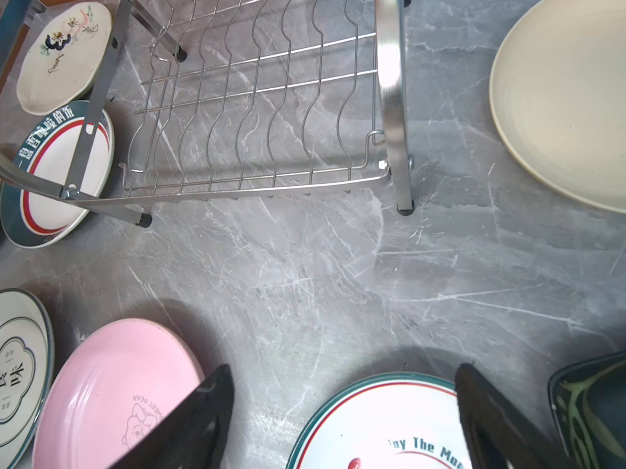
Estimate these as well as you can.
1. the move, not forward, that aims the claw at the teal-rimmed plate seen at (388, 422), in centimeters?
3.5 cm to the right, then 12.9 cm down.
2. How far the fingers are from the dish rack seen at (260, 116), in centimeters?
About 29.7 cm.
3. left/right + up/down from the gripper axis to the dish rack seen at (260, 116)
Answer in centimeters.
9.6 cm to the left, then 5.7 cm up.
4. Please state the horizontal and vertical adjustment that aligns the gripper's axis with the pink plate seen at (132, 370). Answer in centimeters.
22.2 cm to the left, then 16.5 cm down.
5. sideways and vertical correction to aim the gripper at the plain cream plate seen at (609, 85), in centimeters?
22.2 cm to the right, then 8.8 cm up.
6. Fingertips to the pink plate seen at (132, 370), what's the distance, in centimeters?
About 30.4 cm.
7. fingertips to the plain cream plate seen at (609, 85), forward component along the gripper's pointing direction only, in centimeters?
About 17.9 cm.
